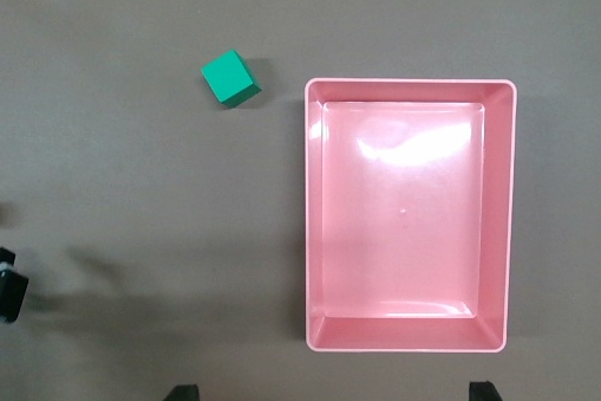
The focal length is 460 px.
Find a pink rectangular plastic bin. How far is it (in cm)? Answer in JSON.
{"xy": [407, 156], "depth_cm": 62.8}
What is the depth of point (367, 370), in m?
0.662
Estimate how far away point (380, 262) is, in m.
0.645
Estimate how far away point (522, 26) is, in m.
0.605
